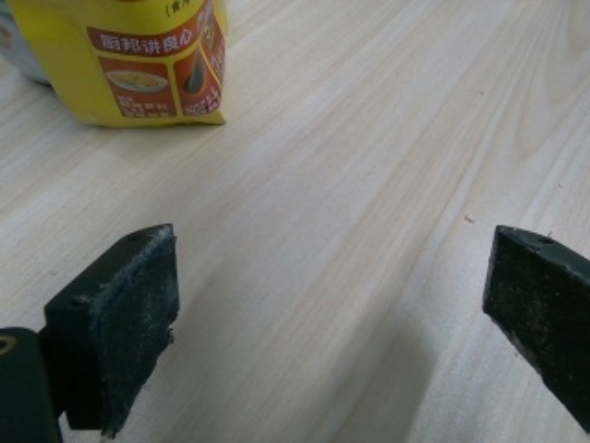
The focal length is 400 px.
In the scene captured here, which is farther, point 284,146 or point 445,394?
point 284,146

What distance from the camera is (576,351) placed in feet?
0.222

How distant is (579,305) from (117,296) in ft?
0.256

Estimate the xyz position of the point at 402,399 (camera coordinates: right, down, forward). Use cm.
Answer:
(2.9, 4.7, 10.6)

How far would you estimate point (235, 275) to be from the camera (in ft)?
0.382

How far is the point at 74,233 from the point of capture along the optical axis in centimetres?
11.7

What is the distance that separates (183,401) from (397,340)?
0.060 m

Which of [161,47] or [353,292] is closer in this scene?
[161,47]

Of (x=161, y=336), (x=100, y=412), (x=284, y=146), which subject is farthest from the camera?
(x=284, y=146)

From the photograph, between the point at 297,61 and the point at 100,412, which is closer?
the point at 100,412

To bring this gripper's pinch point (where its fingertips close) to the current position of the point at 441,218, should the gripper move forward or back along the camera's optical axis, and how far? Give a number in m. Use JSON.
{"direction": "forward", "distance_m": 0.021}

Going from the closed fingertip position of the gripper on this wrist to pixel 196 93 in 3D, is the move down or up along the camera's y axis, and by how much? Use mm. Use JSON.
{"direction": "up", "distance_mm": 45}

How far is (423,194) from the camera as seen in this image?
13.8cm

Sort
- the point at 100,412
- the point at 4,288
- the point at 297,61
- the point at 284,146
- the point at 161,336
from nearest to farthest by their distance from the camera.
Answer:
the point at 100,412
the point at 161,336
the point at 4,288
the point at 284,146
the point at 297,61

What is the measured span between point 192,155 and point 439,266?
0.088 m

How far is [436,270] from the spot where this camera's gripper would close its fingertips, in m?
0.037

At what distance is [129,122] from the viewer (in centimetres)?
12.8

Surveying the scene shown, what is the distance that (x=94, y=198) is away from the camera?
0.402 feet

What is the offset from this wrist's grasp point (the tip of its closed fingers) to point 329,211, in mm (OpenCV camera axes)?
(1, -11, 17)

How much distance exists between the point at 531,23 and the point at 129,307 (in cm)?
22.3

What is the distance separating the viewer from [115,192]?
12.4 cm

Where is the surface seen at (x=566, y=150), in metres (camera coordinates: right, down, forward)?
(0.108, -0.028, 0.157)

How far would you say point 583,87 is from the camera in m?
0.177

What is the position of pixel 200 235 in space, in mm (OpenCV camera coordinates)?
(-29, 4, 121)

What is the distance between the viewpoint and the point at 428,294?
4.76 inches

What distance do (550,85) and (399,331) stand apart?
137 millimetres

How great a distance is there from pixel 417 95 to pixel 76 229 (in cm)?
13.3
